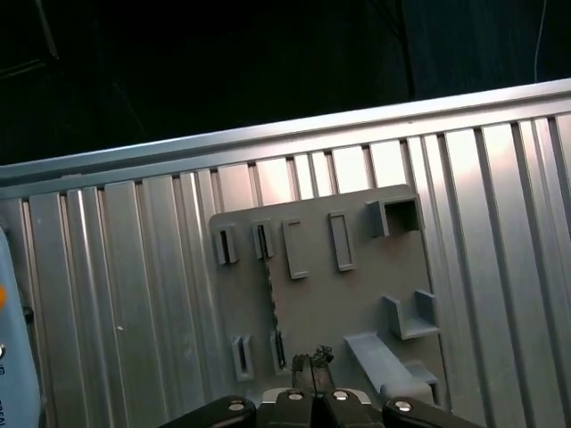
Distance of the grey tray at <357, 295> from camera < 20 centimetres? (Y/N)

N

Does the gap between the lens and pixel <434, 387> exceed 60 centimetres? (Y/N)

N

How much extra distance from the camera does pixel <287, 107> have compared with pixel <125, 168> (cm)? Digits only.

79.3

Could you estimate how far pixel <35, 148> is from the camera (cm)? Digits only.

116.7

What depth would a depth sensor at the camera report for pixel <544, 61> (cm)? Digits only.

116.0

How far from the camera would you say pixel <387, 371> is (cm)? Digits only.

25.4

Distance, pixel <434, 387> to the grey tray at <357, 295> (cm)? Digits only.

10.4

